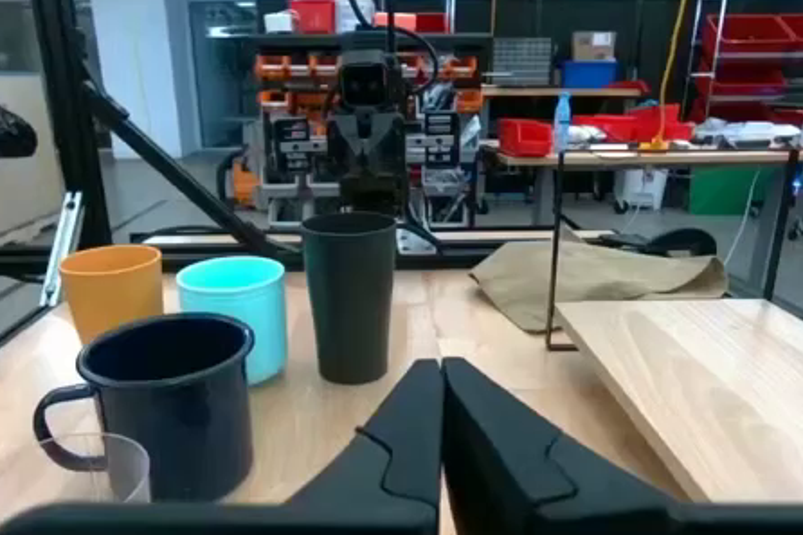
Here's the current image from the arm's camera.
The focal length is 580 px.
**Question:** If motion from the dark cup at (348, 240)'s position to the orange cup at (112, 287)'s position continued one more equal step, would it end up to the right or left of the orange cup at (112, 287)?
A: right
B: left
**Answer:** B

**Question:** Drawing a vertical line through the orange cup at (112, 287), how many of the dark cup at (348, 240) and the orange cup at (112, 287) lie strictly to its left in the picture: one or none?
A: none
B: one
**Answer:** A

